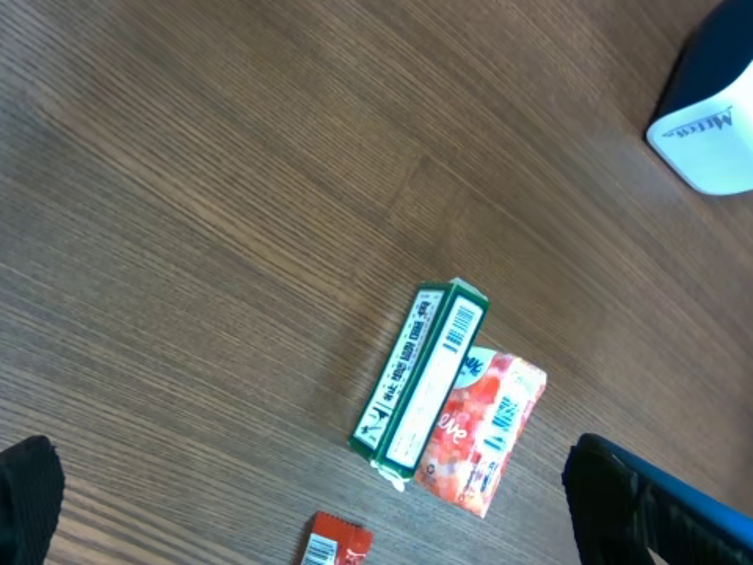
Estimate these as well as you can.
Prompt: Is the green box located at (449, 306) too wide to fit in the gripper, which opens to 0.62 inches?
Response: yes

Prompt: Taking the green box located at (449, 306) as reference, does the white barcode scanner lie to the right or left of it in the picture?
Response: right

Prompt: The red sachet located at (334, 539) stays put; if you carried the white barcode scanner there, would you move it right or left across the image?
Response: left

Prompt: Which direction in the image, down or up, should the red sachet be moved toward the green box located at (449, 306)?
Response: up

Prompt: With respect to the picture, does the white barcode scanner head down or up to reach the green box located at (449, 306)?
Response: down

